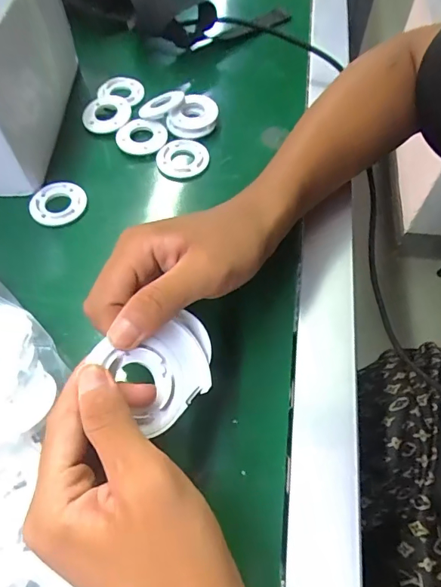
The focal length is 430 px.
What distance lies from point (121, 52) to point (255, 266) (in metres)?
0.326

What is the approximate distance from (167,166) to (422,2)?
1.220 m

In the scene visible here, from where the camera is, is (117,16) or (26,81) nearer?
(26,81)

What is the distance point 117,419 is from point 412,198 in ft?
3.797

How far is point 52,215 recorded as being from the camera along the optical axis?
1.098ft

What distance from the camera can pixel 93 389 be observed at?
0.626ft

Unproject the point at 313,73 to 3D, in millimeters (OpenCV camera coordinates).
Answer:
(89, -213, 419)

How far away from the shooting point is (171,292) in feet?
0.691

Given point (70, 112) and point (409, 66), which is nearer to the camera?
point (409, 66)

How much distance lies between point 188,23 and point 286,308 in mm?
290

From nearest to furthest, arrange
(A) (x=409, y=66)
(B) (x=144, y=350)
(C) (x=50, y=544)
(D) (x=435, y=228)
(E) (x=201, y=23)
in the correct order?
1. (C) (x=50, y=544)
2. (B) (x=144, y=350)
3. (A) (x=409, y=66)
4. (E) (x=201, y=23)
5. (D) (x=435, y=228)

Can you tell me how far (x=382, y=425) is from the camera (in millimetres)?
389

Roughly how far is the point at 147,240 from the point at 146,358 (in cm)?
6.1

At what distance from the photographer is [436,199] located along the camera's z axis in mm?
1114

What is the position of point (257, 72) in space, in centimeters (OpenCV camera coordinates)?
(3.5, -20.8, 40.9)

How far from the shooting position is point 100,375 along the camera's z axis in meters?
0.198

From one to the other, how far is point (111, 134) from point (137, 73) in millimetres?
137

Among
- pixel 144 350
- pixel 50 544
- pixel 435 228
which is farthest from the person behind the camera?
pixel 435 228

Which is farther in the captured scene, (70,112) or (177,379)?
(70,112)

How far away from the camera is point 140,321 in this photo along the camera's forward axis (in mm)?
211

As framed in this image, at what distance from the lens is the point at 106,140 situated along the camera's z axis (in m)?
0.374

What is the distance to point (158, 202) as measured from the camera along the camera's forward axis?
38.2 centimetres

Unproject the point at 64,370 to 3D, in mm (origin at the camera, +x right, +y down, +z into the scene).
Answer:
(-91, 45, 252)
